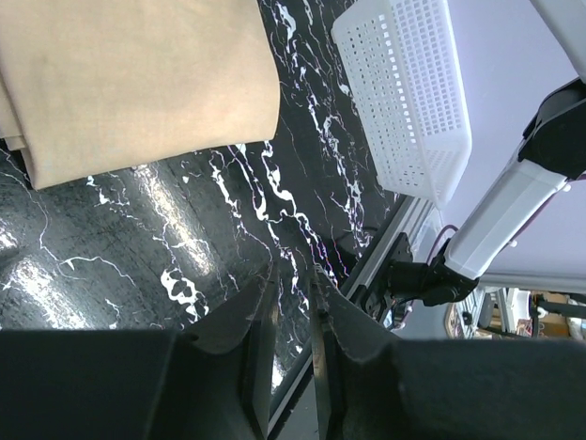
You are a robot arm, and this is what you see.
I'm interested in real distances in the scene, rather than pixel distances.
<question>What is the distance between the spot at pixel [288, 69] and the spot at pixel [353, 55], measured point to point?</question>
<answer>~4.9 inches</answer>
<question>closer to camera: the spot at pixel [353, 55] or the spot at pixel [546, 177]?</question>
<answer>The nearer one is the spot at pixel [546, 177].</answer>
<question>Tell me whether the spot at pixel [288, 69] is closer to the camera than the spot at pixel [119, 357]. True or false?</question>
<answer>false</answer>
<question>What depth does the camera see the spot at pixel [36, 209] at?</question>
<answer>Its depth is about 9.6 inches.</answer>
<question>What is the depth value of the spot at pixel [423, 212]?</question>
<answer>That's 30.9 inches.</answer>
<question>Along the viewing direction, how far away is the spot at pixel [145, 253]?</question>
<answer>About 11.9 inches.</answer>
